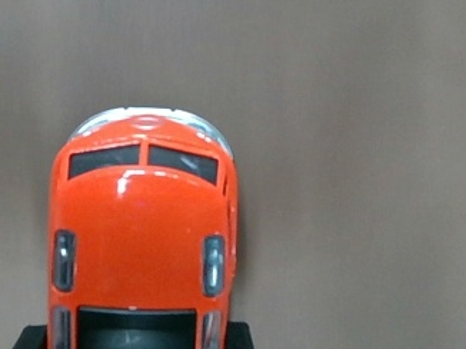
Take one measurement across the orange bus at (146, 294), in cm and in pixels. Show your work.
Real size ≈ 4.3 cm
Edges: (49, 293), (229, 295)
Apparent size = sqrt((229 - 49)^2 + (295 - 293)^2) = 180 px
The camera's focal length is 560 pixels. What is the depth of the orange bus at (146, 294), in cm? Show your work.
Distance = focal length * real size / apparent size = 560 * 4.3 / 180 = 13.4 cm
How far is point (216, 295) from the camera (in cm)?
13.1
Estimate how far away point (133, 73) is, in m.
0.171
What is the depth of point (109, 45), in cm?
17.0
